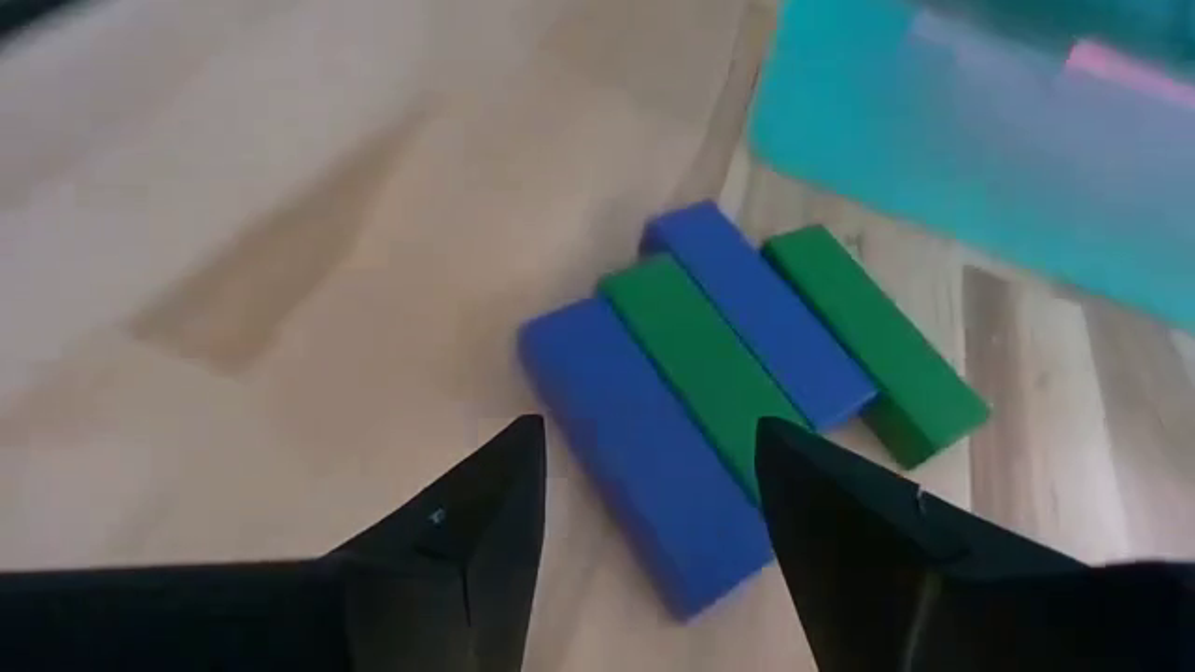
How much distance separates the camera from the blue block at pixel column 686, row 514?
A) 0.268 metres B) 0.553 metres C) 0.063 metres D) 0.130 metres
D) 0.130 metres
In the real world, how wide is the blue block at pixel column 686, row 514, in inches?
1.0 inches.
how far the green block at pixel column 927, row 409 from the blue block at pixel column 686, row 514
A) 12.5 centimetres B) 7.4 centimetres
B) 7.4 centimetres
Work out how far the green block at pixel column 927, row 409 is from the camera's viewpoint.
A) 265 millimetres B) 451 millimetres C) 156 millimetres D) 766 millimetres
C) 156 millimetres
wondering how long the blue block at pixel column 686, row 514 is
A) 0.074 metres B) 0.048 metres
A) 0.074 metres
